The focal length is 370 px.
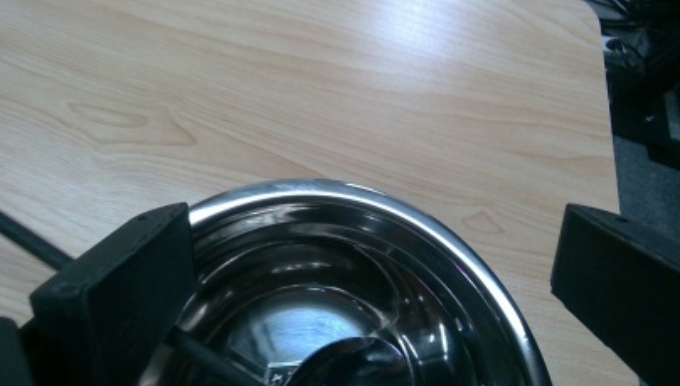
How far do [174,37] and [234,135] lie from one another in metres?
0.072

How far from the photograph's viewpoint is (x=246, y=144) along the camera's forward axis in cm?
17.9

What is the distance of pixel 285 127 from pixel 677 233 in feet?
4.146

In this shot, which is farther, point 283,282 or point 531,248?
point 531,248

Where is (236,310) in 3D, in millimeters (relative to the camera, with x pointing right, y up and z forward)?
(-38, -43, 133)

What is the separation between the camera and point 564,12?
0.271 m

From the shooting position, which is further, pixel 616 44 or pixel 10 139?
pixel 616 44

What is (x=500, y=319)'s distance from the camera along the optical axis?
0.366ft

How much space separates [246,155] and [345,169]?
0.049 meters

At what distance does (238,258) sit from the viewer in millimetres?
124

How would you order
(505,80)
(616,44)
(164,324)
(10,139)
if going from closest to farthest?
(164,324), (10,139), (505,80), (616,44)

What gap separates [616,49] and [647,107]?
0.249m

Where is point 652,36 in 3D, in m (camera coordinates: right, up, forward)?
(1.153, 0.579, 1.346)

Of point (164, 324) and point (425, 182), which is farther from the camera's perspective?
point (425, 182)

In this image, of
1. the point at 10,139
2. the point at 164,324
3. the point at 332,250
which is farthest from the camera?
the point at 10,139

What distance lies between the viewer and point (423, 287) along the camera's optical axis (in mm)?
129

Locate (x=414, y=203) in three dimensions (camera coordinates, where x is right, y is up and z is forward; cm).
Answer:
(3.7, -0.5, 18.1)

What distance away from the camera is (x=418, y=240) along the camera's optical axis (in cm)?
12.2

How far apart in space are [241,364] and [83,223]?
0.289 feet

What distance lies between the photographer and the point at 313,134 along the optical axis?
0.617ft

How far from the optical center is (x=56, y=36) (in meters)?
0.188

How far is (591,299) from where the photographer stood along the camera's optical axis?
79mm

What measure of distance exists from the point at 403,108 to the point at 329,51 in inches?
2.19
